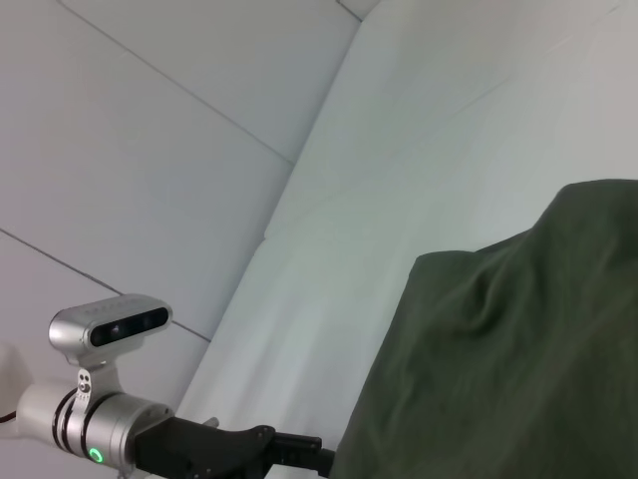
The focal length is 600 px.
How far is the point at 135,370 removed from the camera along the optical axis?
972mm

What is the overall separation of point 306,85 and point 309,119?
0.249 feet

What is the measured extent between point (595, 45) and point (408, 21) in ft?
1.90

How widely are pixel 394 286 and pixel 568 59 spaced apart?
0.812 ft

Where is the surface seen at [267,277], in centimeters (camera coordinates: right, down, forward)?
(-8.9, 5.5, 94.1)

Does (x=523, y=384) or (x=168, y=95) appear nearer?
(x=523, y=384)

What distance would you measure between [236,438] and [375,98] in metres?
0.66

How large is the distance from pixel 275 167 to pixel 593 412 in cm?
99.4

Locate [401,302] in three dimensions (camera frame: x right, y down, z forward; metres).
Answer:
(0.058, 0.046, 0.460)

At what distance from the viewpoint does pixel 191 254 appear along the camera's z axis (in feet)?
3.49

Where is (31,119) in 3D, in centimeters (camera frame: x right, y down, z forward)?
(-47.1, -19.8, 98.1)

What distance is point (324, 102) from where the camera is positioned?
1.27 meters

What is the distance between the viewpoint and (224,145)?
45.21 inches

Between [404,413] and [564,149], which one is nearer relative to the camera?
[404,413]

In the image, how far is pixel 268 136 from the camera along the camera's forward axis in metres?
1.20

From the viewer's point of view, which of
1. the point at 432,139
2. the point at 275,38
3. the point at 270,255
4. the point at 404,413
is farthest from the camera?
the point at 275,38

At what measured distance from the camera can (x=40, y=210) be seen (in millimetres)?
958

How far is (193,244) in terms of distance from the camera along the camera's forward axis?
3.510 feet

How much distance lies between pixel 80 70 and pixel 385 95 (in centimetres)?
52.7

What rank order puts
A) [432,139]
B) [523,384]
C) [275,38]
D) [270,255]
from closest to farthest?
[523,384], [432,139], [270,255], [275,38]

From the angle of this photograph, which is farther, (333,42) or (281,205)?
(333,42)

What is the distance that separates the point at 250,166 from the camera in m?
1.17

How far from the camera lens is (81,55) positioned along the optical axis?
1046 mm
